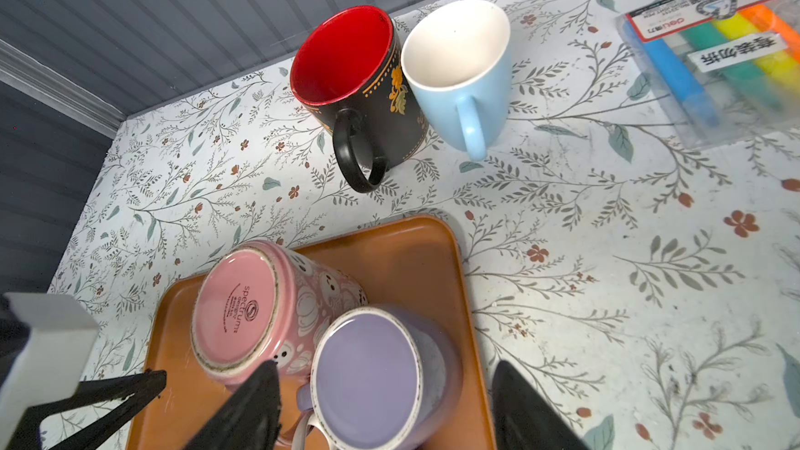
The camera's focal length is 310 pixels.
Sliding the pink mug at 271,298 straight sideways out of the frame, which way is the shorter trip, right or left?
left
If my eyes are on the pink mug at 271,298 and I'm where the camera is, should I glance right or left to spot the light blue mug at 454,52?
right
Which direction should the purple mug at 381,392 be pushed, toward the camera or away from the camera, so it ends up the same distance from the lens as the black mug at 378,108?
away from the camera
